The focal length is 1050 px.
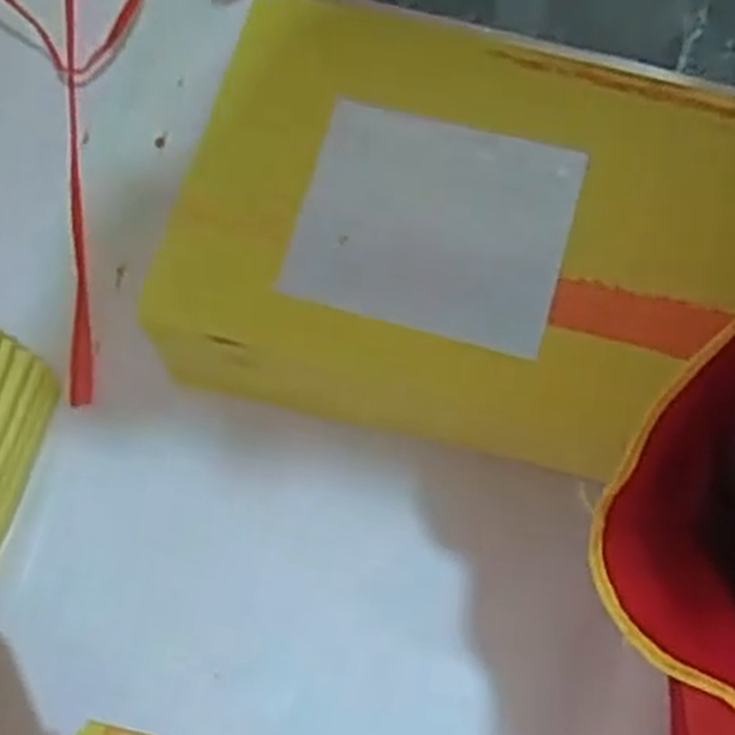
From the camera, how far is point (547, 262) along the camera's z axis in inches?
16.10

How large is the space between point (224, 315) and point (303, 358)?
1.39 inches

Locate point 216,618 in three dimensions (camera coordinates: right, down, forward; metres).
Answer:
(-0.064, 0.108, 0.450)

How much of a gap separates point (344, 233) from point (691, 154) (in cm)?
14.7

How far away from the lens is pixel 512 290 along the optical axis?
0.407 meters

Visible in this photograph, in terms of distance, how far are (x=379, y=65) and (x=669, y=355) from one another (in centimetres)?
16.5

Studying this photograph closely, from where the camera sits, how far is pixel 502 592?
452mm

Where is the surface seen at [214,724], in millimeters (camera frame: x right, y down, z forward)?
(-64, 149, 439)

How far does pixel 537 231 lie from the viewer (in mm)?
413

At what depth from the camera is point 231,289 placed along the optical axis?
16.01 inches

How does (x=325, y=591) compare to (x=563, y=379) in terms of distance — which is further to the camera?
(x=325, y=591)

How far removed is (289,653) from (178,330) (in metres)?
0.147

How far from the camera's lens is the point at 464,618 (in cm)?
45.2

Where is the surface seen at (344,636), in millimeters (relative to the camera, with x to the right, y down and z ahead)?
(-10, 116, 451)

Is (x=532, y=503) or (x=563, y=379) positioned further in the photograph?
(x=532, y=503)

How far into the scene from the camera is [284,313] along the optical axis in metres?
0.409

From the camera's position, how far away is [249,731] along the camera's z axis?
1.438 feet

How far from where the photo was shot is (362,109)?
1.391 ft

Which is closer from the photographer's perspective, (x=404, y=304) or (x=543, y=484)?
(x=404, y=304)

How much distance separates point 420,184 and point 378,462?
0.126 metres

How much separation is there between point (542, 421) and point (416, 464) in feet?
0.245
